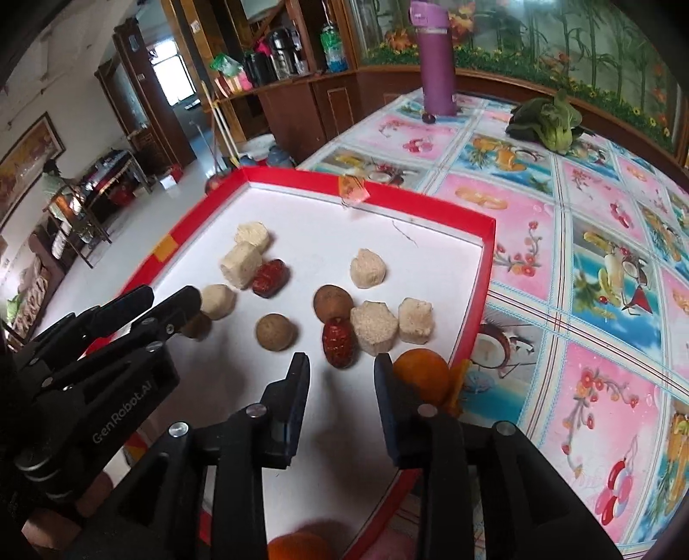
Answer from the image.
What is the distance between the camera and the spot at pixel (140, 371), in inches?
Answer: About 2.7 in from the camera.
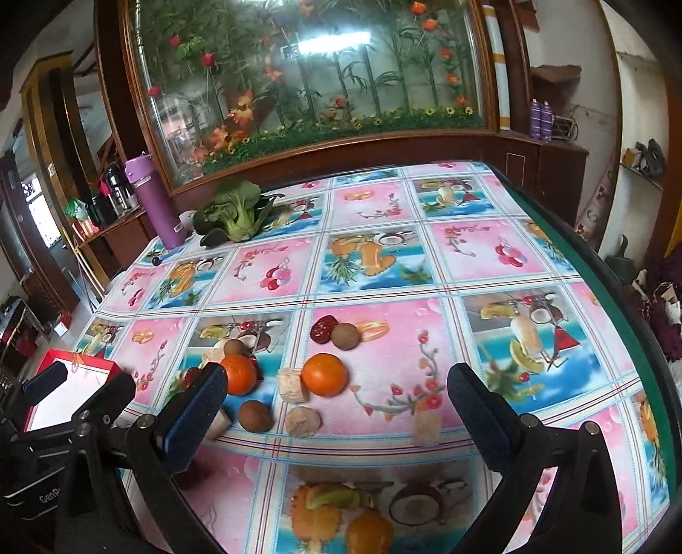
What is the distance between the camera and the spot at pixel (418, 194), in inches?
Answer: About 16.3 in from the camera.
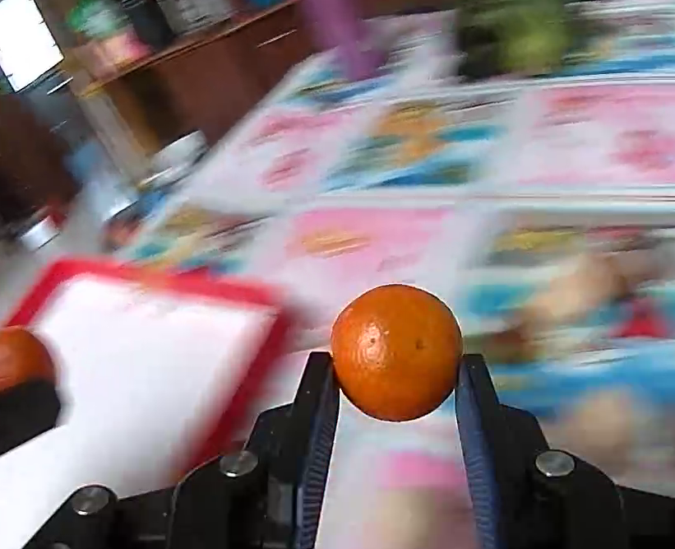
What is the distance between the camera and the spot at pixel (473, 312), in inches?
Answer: About 9.2 in from the camera.
